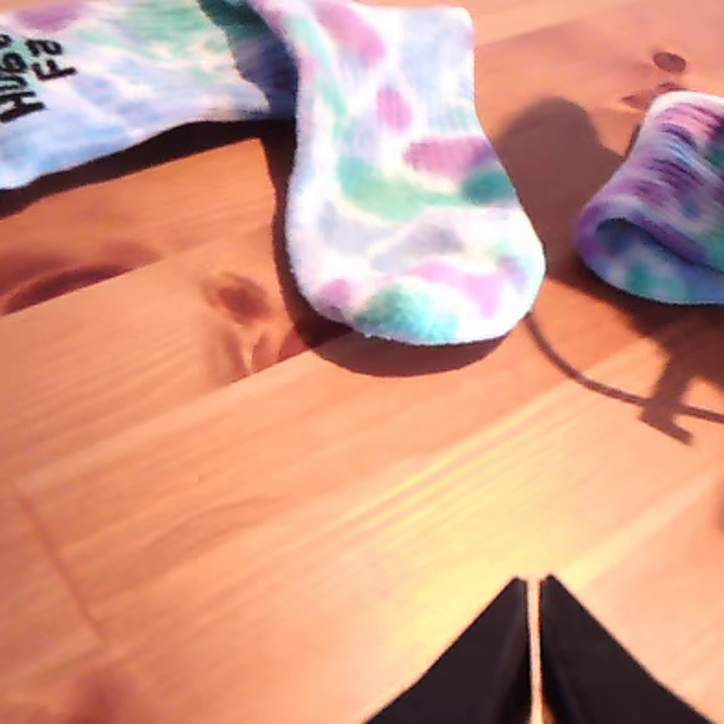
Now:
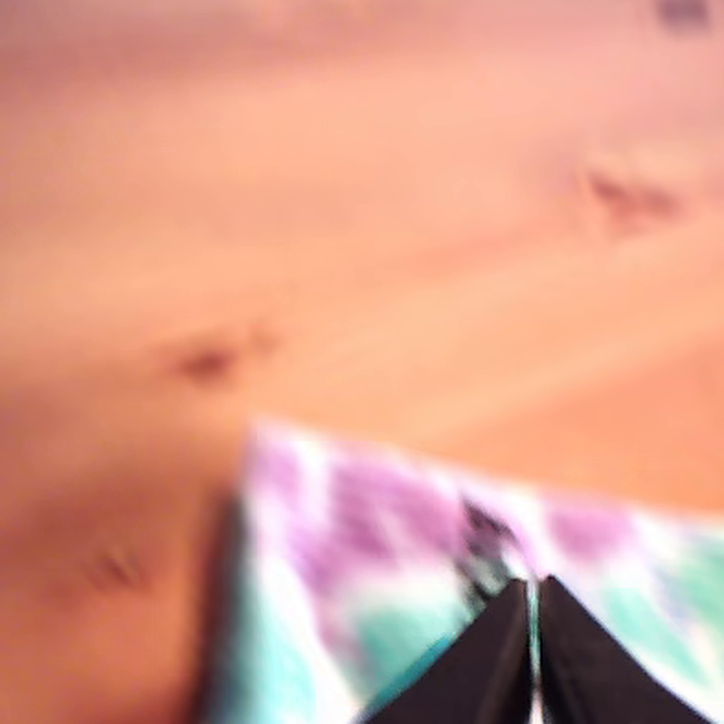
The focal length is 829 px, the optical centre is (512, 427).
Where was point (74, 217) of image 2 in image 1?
out of view
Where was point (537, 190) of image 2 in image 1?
out of view
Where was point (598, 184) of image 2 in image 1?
out of view
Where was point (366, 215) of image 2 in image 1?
out of view
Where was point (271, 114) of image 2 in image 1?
out of view
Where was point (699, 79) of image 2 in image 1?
out of view
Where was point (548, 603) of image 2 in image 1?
on the gripper
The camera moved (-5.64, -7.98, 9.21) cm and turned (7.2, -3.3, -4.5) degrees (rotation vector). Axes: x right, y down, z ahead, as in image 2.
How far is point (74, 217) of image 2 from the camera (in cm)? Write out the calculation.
Match in image 1: out of view, so can't triangulate
Depth by eye: about 21.9 cm
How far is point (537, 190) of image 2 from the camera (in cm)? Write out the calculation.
Match in image 1: out of view, so can't triangulate
Depth by eye: about 27.4 cm
